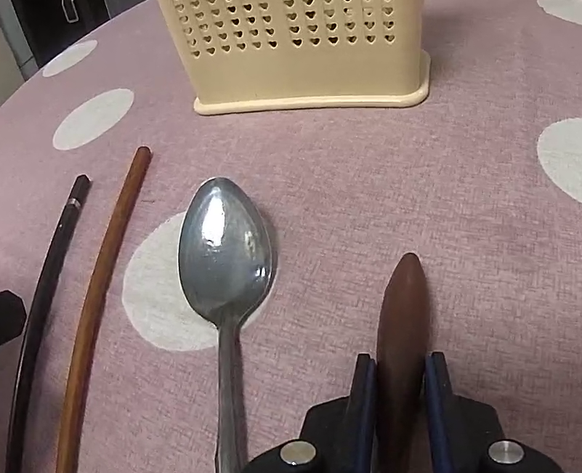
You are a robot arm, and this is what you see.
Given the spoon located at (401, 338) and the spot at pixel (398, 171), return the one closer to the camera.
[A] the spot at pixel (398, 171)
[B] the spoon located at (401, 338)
[B]
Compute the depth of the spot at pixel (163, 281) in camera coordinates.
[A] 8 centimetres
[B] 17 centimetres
[B]
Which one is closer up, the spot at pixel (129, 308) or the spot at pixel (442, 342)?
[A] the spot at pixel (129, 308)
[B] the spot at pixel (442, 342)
[B]
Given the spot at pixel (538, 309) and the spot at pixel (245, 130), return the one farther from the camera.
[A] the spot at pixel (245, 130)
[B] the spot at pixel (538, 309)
[A]
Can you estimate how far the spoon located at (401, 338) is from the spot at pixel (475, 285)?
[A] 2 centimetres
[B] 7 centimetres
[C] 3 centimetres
[C]
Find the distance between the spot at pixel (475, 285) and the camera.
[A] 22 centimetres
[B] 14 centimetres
[B]
